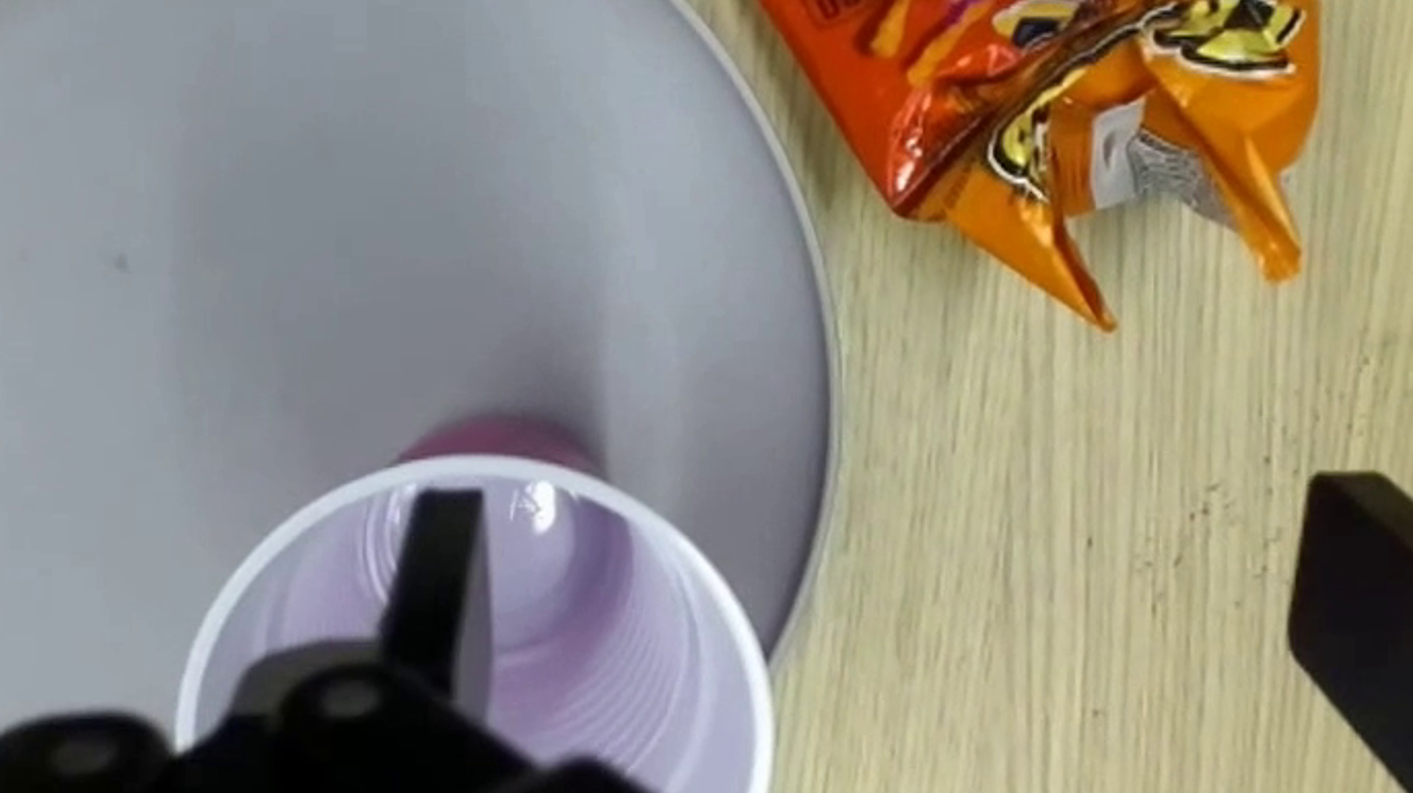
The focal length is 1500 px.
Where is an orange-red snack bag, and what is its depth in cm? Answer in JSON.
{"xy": [1041, 9], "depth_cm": 28.9}
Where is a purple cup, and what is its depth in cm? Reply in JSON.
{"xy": [629, 682], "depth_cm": 34.1}
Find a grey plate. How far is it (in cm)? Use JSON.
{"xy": [227, 157], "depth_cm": 33.5}
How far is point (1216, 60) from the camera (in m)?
0.286
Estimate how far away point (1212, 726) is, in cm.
36.6
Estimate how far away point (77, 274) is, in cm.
33.9
